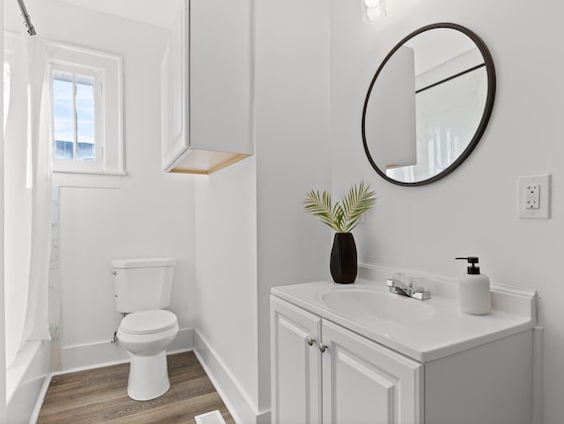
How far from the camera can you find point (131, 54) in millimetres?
2546

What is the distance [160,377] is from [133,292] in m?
0.63

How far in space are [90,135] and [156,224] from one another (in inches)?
32.0

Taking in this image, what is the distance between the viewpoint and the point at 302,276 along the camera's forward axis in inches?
67.7

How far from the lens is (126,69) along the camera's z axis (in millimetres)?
2528

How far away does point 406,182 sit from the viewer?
53.4 inches

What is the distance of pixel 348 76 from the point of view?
1681 millimetres

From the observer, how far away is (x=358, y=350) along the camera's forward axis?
91 centimetres

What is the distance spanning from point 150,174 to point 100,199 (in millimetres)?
391

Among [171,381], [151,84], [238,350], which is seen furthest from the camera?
[151,84]

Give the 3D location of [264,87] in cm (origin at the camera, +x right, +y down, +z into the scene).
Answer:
(-9, -60, 163)

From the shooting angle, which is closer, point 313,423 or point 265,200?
point 313,423

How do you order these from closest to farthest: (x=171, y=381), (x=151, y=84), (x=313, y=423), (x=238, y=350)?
(x=313, y=423) < (x=238, y=350) < (x=171, y=381) < (x=151, y=84)

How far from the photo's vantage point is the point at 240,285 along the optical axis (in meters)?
1.82

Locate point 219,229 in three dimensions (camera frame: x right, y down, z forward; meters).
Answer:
(-0.40, 0.11, 2.17)

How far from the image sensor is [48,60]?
2196 mm

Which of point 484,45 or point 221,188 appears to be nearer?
point 484,45

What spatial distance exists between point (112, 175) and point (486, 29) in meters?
2.37

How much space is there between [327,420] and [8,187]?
5.85ft

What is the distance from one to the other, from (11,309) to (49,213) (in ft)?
1.96

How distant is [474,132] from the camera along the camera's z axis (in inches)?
44.6

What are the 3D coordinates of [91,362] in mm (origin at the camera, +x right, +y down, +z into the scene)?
(-1354, 1071, 2404)

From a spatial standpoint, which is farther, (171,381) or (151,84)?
(151,84)
